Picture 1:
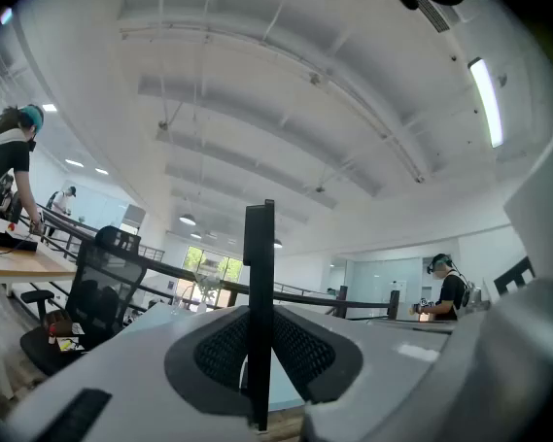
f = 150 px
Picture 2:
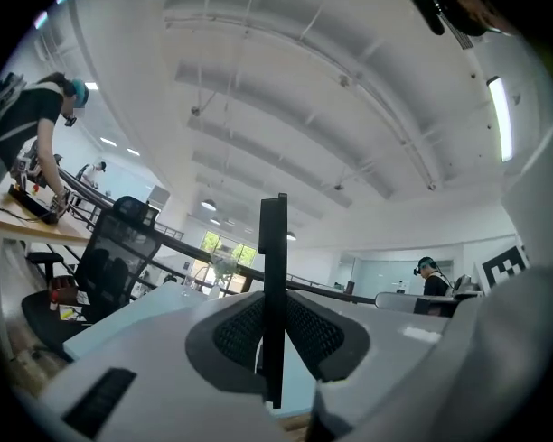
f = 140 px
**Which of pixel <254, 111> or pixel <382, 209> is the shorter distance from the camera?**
Pixel <254, 111>.

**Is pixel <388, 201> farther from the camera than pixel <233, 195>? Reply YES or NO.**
NO.

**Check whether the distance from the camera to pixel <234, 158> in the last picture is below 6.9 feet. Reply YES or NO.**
NO.

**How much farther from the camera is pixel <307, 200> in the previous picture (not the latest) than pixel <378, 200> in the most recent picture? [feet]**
4.7 feet.

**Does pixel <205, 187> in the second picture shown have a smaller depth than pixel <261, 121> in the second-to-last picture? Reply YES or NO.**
NO.

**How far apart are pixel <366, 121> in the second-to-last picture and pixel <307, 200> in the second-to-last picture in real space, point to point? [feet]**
9.9 feet.

